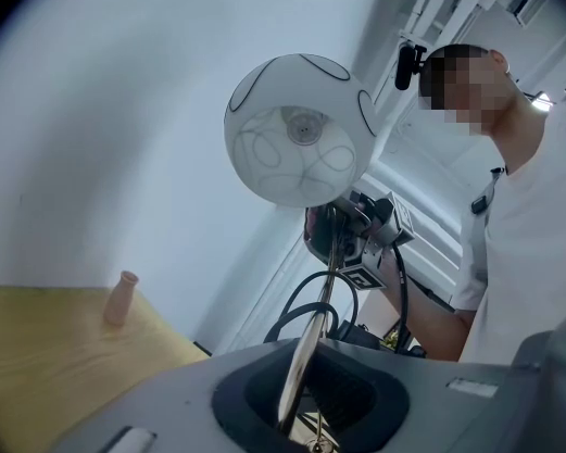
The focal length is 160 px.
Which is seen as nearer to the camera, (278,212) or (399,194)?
(399,194)

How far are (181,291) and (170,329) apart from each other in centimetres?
63.1

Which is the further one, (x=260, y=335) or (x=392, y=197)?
(x=260, y=335)

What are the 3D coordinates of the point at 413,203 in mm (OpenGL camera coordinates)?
(924, 187, -974)

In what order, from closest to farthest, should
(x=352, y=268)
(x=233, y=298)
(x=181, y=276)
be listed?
1. (x=352, y=268)
2. (x=181, y=276)
3. (x=233, y=298)

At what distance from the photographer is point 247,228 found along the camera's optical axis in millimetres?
1237

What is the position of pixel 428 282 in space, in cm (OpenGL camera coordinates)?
(158.1, -58.2, -132.6)

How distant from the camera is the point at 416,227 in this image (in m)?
1.09

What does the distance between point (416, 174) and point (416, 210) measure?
0.93 m

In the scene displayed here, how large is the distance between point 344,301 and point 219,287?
3.492 ft

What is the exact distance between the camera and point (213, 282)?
114.6 cm

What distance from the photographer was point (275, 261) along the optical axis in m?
1.19

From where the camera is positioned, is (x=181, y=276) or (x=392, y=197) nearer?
(x=392, y=197)

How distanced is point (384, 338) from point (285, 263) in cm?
165.2

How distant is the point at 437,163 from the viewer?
156.8 centimetres

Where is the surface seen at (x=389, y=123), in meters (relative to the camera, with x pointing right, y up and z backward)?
(0.928, 0.962, -1.200)

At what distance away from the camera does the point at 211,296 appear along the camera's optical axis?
1.18 metres

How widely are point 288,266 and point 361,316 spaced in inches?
44.68

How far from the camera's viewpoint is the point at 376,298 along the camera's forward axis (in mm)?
1533

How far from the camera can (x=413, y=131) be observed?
4.997ft

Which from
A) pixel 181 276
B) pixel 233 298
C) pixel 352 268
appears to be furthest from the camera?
pixel 233 298

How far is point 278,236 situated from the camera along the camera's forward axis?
134.6cm

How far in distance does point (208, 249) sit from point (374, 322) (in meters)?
1.87
